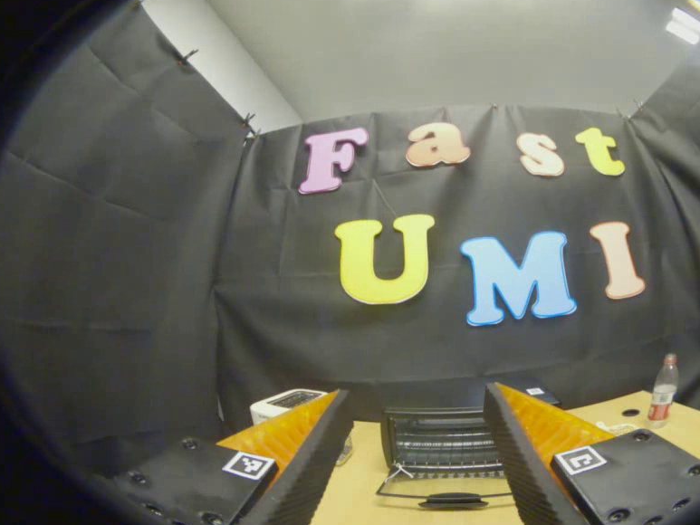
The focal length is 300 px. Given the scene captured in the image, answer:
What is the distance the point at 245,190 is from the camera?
1.226 metres

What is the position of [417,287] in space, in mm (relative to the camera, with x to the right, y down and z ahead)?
(215, 91, 903)

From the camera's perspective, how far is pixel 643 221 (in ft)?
2.272

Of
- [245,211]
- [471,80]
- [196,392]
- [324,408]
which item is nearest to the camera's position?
[324,408]

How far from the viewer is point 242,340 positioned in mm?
1009

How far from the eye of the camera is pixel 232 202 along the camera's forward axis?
120.8cm

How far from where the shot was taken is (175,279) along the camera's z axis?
2.847ft

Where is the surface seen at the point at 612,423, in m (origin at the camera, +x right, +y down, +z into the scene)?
(0.660, 0.510, 0.407)

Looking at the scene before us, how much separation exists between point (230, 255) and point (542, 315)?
1.157 metres

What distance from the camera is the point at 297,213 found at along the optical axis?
1162mm

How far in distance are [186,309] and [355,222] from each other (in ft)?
2.328

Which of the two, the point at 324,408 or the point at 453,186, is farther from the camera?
the point at 453,186

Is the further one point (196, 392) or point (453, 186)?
point (453, 186)

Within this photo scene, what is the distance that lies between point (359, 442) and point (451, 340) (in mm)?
457

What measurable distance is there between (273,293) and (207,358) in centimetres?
37.8

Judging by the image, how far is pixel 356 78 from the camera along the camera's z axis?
2.044m

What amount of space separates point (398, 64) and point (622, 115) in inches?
68.42

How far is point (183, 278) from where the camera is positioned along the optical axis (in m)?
0.904

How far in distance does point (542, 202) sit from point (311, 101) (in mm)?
2406

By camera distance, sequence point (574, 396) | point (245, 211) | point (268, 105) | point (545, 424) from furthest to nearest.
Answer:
point (268, 105), point (245, 211), point (574, 396), point (545, 424)

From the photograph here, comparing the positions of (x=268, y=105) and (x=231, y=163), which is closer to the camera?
(x=231, y=163)

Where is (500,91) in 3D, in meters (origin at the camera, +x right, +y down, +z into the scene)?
(1.175, -1.672, 1.806)

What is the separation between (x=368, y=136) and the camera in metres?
1.231
